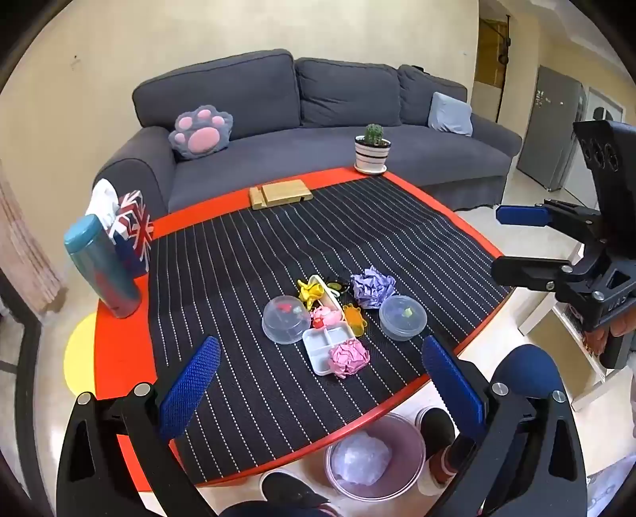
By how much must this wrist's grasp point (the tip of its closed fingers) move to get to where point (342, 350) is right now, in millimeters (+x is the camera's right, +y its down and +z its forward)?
(21, 44, 98)

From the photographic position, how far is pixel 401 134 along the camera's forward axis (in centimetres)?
109.2

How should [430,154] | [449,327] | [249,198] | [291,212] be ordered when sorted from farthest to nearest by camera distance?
[430,154]
[249,198]
[291,212]
[449,327]

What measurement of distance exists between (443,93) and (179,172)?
1651mm

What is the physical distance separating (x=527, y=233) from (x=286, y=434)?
1929mm

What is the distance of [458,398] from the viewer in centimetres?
7.0

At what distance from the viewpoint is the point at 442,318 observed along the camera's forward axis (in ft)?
0.991

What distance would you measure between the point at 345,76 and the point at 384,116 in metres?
0.339

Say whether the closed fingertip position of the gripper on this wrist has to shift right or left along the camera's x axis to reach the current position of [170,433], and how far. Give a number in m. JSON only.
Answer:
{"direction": "left", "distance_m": 0.050}

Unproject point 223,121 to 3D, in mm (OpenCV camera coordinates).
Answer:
(-409, -620, 832)

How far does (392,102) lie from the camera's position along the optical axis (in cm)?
116.5

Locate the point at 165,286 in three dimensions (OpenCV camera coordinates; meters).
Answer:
(-0.247, 0.028, 0.330)

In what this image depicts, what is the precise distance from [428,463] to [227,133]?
133.9cm

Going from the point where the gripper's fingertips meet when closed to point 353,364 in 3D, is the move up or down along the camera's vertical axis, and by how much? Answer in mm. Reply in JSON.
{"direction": "down", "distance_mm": 58}

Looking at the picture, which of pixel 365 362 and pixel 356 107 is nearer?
pixel 365 362

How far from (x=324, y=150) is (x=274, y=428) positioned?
883mm

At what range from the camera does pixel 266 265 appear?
36.4cm

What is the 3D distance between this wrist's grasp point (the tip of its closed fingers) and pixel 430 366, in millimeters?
61

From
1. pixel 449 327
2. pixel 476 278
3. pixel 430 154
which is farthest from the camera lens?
pixel 430 154

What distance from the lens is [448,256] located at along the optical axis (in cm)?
39.0

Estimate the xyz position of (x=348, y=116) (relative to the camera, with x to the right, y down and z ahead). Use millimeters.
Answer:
(148, -816, 1118)

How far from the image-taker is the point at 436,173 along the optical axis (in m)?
1.004

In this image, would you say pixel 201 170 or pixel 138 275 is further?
pixel 201 170

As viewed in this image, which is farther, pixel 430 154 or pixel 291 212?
pixel 430 154

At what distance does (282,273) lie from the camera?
35.1 centimetres

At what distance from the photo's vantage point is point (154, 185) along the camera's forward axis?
1.801ft

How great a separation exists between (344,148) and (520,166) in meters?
3.200
